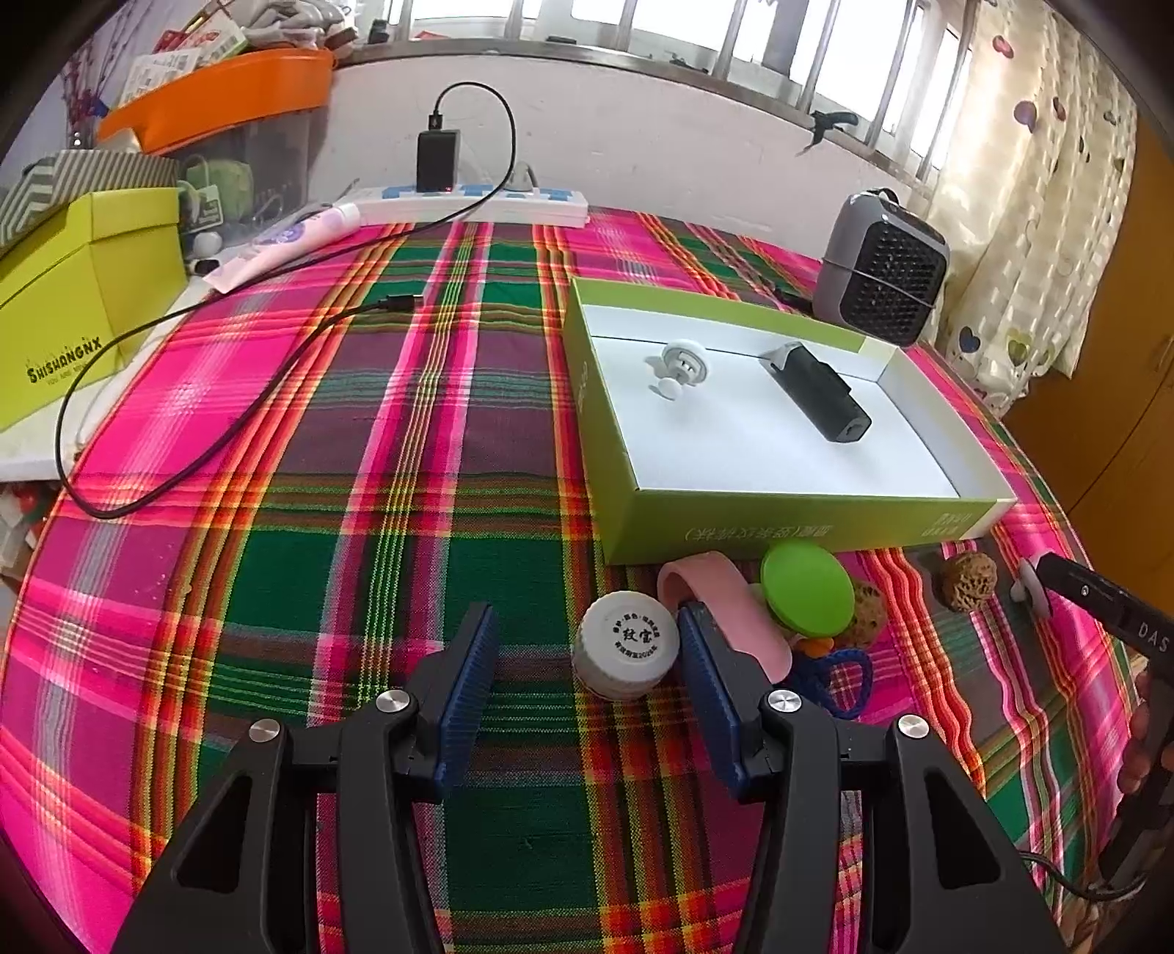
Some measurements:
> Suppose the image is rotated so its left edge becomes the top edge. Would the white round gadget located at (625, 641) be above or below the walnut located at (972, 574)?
above
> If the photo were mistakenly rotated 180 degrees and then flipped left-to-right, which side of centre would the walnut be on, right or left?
right
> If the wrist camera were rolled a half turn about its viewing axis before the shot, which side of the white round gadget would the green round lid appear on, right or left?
left
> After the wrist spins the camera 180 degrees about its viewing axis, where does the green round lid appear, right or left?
left
